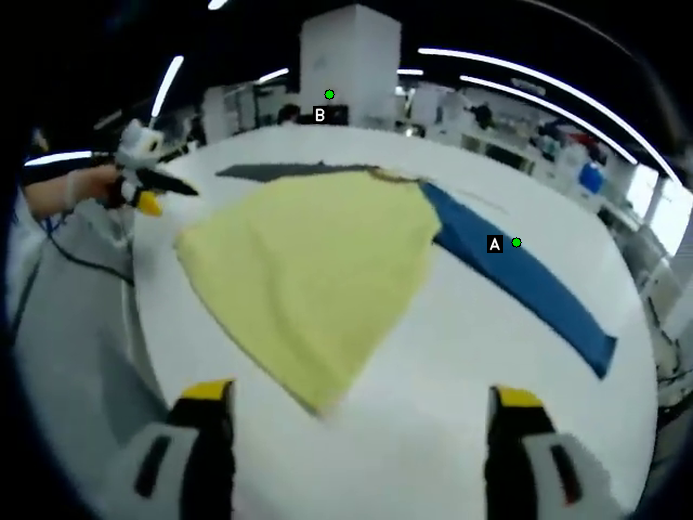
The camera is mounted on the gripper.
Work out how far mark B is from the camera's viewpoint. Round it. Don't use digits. two hundred fifteen centimetres
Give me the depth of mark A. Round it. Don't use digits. twenty-nine centimetres
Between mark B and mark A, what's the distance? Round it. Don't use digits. three hundred centimetres
